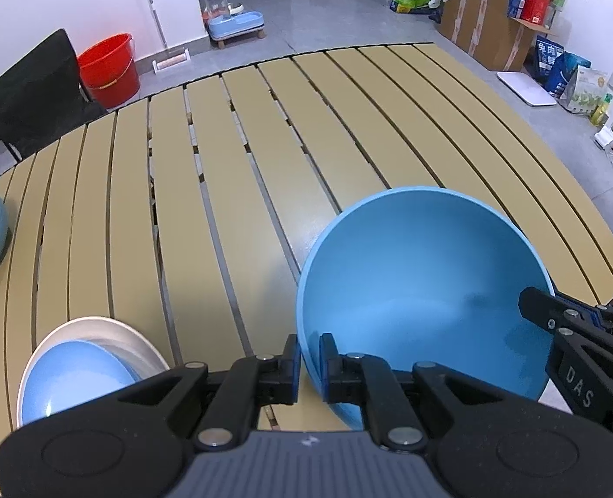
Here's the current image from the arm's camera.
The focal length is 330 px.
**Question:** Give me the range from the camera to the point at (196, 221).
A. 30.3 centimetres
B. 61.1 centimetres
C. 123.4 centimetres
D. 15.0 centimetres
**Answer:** A.

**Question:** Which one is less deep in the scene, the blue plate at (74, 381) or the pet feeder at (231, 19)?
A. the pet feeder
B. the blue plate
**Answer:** B.

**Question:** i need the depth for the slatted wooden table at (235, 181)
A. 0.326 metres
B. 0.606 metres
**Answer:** A.

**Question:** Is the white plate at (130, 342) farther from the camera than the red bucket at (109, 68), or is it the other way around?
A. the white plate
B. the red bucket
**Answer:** B.

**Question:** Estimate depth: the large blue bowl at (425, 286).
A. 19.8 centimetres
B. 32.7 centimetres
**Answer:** A.

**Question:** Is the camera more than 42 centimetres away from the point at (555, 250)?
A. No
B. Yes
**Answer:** A.

